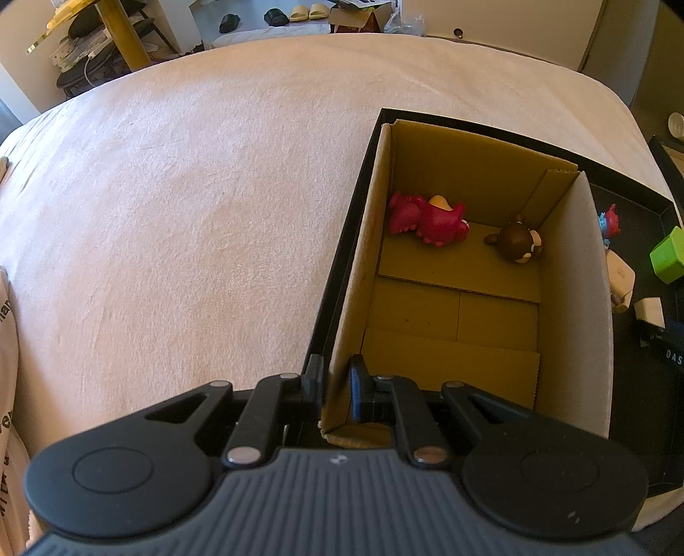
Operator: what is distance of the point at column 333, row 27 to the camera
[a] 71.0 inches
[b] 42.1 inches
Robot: b
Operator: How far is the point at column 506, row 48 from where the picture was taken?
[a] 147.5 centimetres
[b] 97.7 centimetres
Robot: b
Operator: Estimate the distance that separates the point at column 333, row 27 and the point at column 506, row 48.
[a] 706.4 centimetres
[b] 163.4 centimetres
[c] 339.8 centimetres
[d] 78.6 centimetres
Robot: d
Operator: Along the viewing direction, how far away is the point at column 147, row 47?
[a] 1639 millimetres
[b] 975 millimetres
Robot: b
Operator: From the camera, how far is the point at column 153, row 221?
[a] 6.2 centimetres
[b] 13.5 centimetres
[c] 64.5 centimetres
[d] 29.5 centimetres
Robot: d
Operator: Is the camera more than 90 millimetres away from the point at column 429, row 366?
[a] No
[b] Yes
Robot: b
